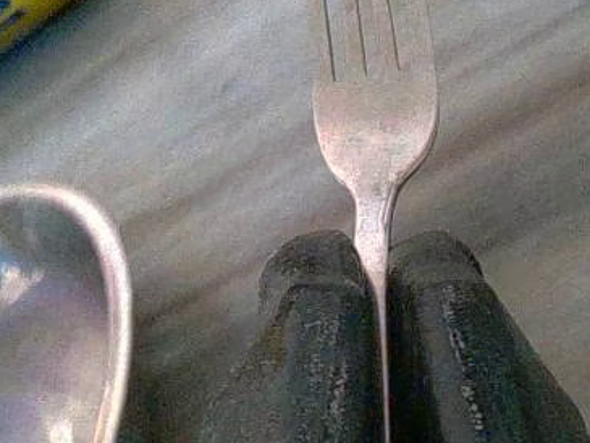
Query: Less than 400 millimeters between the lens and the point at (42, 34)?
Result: Yes.
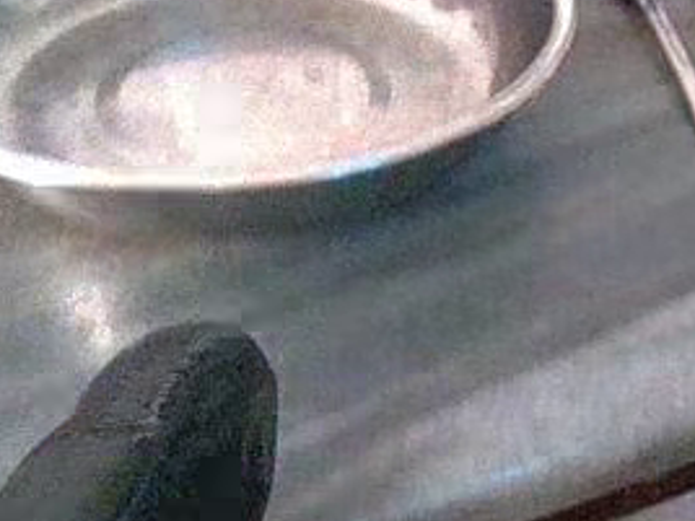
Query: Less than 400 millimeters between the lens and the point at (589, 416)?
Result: Yes.
